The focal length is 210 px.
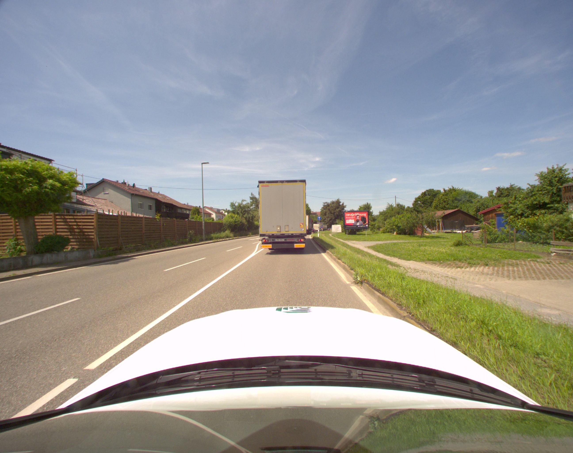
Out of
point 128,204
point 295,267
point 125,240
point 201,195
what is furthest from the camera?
point 128,204

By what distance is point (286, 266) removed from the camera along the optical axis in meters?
8.13

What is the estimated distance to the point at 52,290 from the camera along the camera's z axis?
539cm

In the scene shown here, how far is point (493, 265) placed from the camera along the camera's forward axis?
9.43m

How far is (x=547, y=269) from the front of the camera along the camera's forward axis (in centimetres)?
857

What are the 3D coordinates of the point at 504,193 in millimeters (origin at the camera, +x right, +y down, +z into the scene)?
(54610, -8088, 54802)

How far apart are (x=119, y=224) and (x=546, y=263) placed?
21.5 metres

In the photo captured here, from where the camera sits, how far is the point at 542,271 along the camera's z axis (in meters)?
8.27

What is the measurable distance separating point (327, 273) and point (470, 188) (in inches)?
2575

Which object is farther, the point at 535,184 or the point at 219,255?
the point at 535,184

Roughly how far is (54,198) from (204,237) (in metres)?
13.7

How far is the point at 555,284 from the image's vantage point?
662 cm

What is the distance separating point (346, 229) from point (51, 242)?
30.8 meters

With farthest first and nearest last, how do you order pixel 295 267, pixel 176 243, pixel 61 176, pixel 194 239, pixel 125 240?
pixel 194 239 > pixel 176 243 > pixel 125 240 > pixel 61 176 > pixel 295 267

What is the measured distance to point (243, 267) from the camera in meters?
8.01

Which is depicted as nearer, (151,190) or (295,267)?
(295,267)

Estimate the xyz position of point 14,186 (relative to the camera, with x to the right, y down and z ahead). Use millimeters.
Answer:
(-10155, -1410, 7878)

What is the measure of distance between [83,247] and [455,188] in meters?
72.7

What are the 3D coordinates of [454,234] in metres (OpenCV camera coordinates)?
(25.86, 1.47, 33.72)

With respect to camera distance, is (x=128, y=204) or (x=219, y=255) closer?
(x=219, y=255)

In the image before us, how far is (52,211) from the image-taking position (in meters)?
9.68

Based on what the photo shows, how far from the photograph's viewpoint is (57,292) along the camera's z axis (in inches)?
211

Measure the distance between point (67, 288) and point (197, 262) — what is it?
4180 millimetres
